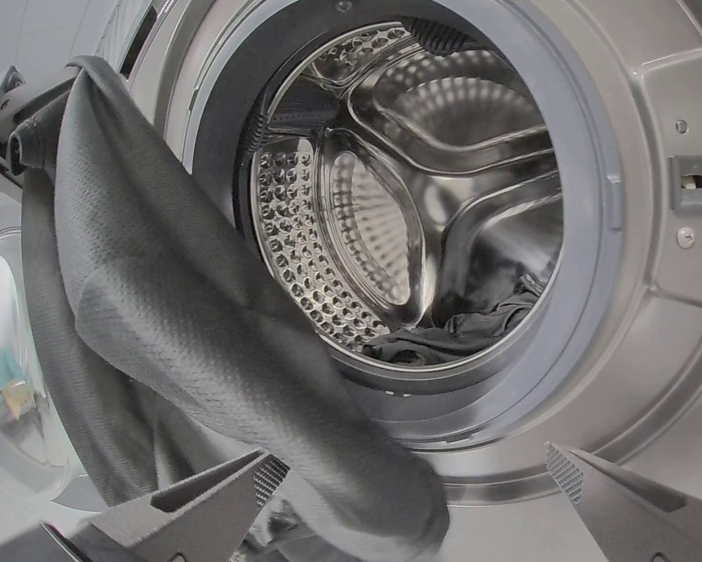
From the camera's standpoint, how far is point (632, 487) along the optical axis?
0.033m

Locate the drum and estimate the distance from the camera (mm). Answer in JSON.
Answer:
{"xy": [381, 222], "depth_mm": 467}

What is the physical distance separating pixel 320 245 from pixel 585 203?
1.545 feet

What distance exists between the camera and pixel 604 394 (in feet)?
0.297

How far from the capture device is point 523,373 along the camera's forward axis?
113mm

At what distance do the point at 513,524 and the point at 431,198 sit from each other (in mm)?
405

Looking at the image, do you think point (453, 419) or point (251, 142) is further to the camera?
point (251, 142)

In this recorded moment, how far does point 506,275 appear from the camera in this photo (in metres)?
0.395

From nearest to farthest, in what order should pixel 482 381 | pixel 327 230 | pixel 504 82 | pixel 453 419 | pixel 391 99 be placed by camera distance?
1. pixel 453 419
2. pixel 482 381
3. pixel 504 82
4. pixel 391 99
5. pixel 327 230

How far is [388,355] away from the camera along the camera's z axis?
0.973 ft

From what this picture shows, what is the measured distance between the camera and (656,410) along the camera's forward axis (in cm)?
7.0

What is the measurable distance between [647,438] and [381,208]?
0.445 m

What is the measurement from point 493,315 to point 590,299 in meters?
0.334

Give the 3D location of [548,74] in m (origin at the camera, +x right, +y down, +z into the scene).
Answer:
(0.066, -0.079, 0.070)

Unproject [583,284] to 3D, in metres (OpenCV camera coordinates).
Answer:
(0.092, -0.001, 0.085)

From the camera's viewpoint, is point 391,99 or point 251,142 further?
point 391,99

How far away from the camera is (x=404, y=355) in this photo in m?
0.291

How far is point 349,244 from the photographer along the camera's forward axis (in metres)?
0.518
